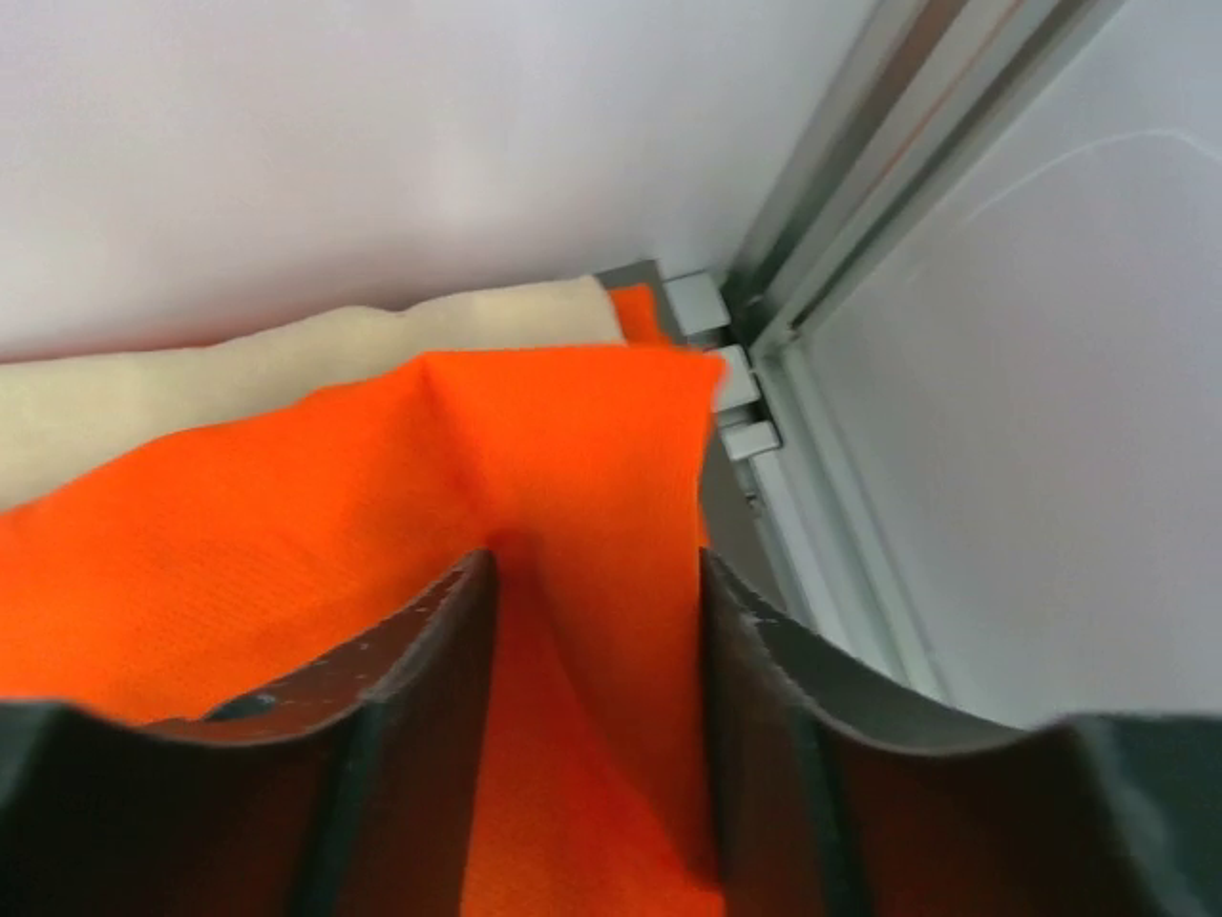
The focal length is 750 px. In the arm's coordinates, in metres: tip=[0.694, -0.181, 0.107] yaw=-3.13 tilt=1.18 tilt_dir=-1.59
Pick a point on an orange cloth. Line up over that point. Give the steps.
Orange cloth: at (218, 554)
Where the gripper would land: (592, 566)
Gap right in the picture ≈ -0.068 m
Gap up in the picture ≈ -0.002 m
Picture right, in the arm's axes = (cos(yaw), sin(yaw)) = (cos(-3.13), sin(-3.13)) = (-1.000, -0.012)
Picture up, in the arm's axes = (-sin(yaw), cos(yaw)) = (0.012, -1.000)
Move = gap right × picture right + gap up × picture up = -0.068 × (-1.000, -0.012) + (-0.002) × (0.012, -1.000) = (0.068, 0.003) m
New position = tip + move = (0.694, -0.181) + (0.068, 0.003) = (0.762, -0.178) m
Distance to move = √(0.068² + 0.003²) = 0.068 m
Already lined up (within 0.02 m)? 0.068 ≥ 0.02, so no
